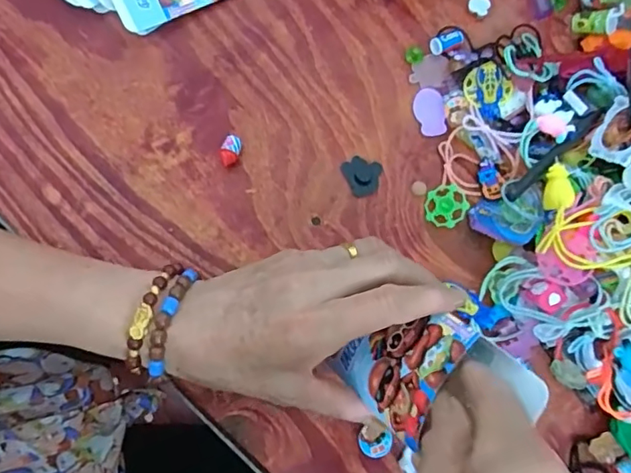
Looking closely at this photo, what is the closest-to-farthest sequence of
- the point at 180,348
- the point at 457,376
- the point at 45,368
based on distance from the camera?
the point at 457,376
the point at 180,348
the point at 45,368

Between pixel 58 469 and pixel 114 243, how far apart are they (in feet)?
0.484

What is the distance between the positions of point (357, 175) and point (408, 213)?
45mm

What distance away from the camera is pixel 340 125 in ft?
1.280

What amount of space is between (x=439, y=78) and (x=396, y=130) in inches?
2.00

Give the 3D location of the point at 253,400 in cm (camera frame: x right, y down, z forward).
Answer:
(-4.0, 10.7, 34.9)

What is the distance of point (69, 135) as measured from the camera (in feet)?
1.255

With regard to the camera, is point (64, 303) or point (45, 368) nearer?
point (64, 303)

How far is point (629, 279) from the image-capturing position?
317mm

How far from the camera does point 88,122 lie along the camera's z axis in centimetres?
38.3

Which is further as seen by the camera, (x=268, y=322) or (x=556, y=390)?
(x=556, y=390)

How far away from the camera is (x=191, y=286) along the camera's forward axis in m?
0.297

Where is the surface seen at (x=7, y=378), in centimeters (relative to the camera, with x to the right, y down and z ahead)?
(-21.3, 9.8, 36.9)

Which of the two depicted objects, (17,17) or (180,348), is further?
(17,17)

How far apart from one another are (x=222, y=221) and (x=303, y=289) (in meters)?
0.129

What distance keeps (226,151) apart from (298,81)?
7.8cm

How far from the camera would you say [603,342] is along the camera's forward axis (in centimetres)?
34.4

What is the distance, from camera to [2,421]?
34.0 cm

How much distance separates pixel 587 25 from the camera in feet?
1.275

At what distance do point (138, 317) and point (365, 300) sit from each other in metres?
0.117

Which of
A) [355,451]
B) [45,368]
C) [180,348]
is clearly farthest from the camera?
[45,368]

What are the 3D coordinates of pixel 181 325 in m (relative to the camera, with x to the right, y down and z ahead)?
(-0.070, 0.046, 0.278)

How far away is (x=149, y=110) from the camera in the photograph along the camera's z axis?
0.387 metres
